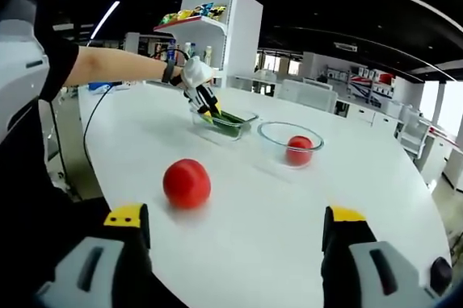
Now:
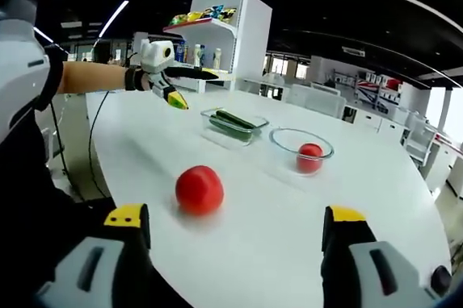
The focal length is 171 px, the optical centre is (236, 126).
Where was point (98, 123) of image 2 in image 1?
[93, 123]
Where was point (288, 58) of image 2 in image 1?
[280, 55]
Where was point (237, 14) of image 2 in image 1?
[227, 12]
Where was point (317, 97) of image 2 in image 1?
[308, 92]
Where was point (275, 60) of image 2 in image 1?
[267, 56]
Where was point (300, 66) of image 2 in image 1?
[292, 62]
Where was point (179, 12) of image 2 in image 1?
[170, 11]
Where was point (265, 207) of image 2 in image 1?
[254, 200]
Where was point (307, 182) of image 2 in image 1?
[297, 175]
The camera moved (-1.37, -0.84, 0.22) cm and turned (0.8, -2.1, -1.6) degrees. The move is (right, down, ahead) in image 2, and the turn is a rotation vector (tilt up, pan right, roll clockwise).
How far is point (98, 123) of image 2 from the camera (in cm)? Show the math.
Same point in image 1: (93, 123)
Lens distortion: too large to triangulate
Estimated depth ~ 47.7 cm
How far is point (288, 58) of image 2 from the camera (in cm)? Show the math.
Same point in image 1: (280, 55)
Lens distortion: too large to triangulate
Estimated depth ~ 628.4 cm
